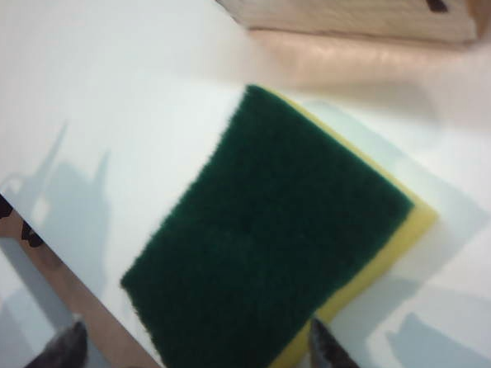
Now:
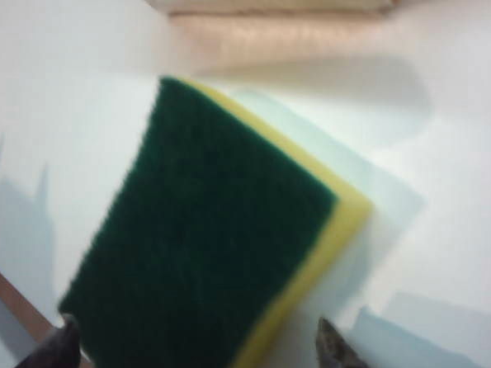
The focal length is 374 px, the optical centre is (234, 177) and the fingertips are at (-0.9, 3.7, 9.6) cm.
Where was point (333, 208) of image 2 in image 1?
[409, 213]
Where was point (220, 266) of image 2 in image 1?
[287, 259]
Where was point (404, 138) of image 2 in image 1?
[475, 158]
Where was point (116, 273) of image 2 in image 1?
[184, 255]
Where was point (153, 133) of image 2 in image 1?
[233, 133]
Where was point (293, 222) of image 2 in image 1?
[366, 223]
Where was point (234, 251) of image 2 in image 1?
[302, 246]
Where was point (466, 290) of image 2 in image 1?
out of view
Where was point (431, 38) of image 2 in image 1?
out of view
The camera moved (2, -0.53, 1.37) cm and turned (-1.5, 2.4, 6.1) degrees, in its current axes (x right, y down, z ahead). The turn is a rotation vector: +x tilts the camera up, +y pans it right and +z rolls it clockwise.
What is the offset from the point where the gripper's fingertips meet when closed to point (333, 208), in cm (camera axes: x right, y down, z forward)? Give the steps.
Same point in image 1: (409, 213)
Lens distortion: small
Without the rotation = (409, 213) rotated by (1.5, -2.4, -6.1) degrees = (392, 185)
Disparity in x = 392 - 333 = 59 px
Pixels from centre = 392 - 234 = 158 px
Depth = (focal length * move right - pixels from centre * move ahead) / disparity = (374 * 2 - 158 * 1.37) / 59 = (748 - 216.46) / 59 = 531.54 / 59 = 9.0 cm
Right of the camera = (x - centre x) * depth / focal length = (333 - 234) * 9.0 / 374 = 2.4 cm
Down from the camera = (y - centre y) * depth / focal length = (208 - 177) * 9.0 / 374 = 0.7 cm
From the fingertips = (right, down, depth) - fingertips = (2.4, 0.7, 9.0) - (-0.9, 3.7, 9.6) = (3.3, -3.0, -0.6) cm
Would closing now pinch that exact spot? no
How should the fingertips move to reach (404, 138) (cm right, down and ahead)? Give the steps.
Same point in image 1: (475, 158)
Lens distortion: small
Without the rotation = (475, 158) rotated by (1.5, -2.4, -6.1) degrees = (450, 125)
Disparity in x = 450 - 404 = 46 px
Pixels from centre = 450 - 234 = 216 px
Depth = (focal length * move right - pixels from centre * move ahead) / disparity = (374 * 2 - 216 * 1.37) / 46 = (748 - 295.92) / 46 = 452.08 / 46 = 9.8 cm
Right of the camera = (x - centre x) * depth / focal length = (404 - 234) * 9.8 / 374 = 4.5 cm
Down from the camera = (y - centre y) * depth / focal length = (138 - 177) * 9.8 / 374 = -1.0 cm
From the fingertips = (right, down, depth) - fingertips = (4.5, -1.0, 9.8) - (-0.9, 3.7, 9.6) = (5.4, -4.7, 0.2) cm
Would closing now pinch that exact spot? no
